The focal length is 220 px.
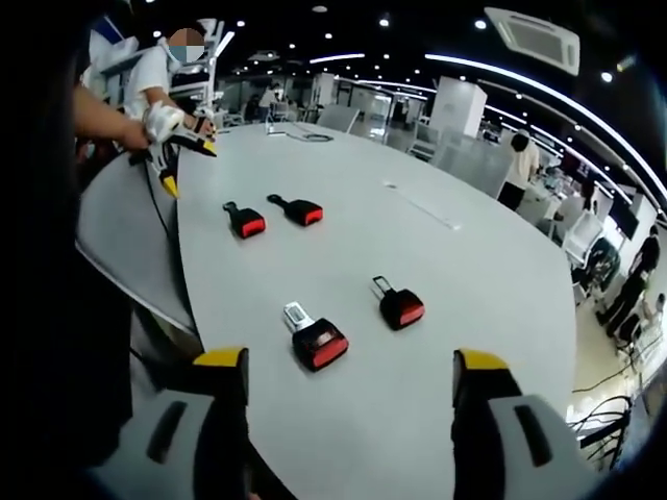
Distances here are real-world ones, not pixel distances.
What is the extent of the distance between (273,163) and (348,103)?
6321 mm

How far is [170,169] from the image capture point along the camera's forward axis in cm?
32.5

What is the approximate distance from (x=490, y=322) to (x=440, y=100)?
5345mm

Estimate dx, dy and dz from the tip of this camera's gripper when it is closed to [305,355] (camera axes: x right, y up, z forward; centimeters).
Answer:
(-4.0, -4.2, 8.6)

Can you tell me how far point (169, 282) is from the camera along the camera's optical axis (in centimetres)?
26.1

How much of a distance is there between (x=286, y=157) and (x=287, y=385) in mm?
785

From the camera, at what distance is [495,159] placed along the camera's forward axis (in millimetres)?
827

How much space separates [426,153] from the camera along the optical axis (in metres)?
2.77

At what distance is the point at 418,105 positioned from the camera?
4.87 meters

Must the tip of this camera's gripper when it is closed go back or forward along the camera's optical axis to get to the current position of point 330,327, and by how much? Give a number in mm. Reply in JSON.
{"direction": "forward", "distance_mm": 106}

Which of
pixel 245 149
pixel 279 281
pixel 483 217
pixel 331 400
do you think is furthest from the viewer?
pixel 245 149

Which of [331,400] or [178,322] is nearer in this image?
[331,400]

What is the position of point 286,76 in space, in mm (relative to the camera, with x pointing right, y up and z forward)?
(-1664, 5513, 4973)

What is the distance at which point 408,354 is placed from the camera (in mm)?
249

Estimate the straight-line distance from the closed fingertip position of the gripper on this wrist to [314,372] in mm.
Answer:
116

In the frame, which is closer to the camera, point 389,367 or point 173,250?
point 389,367

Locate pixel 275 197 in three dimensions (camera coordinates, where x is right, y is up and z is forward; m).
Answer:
(-0.151, 0.138, 0.490)

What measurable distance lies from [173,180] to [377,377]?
49.1cm

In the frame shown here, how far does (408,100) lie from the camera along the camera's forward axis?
4995mm

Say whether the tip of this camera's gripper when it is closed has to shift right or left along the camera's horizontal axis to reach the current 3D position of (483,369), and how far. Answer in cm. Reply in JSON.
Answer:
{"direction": "right", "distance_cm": 6.1}

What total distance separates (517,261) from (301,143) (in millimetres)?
1050

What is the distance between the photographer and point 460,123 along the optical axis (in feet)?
11.80

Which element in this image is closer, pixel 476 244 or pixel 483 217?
pixel 476 244

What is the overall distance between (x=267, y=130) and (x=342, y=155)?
0.68 metres

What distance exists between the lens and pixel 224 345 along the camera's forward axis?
22.0 cm

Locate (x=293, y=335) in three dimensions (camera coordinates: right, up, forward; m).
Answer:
(-0.051, -0.087, 0.227)

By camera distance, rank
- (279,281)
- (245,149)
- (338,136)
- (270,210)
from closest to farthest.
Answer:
(279,281)
(270,210)
(245,149)
(338,136)
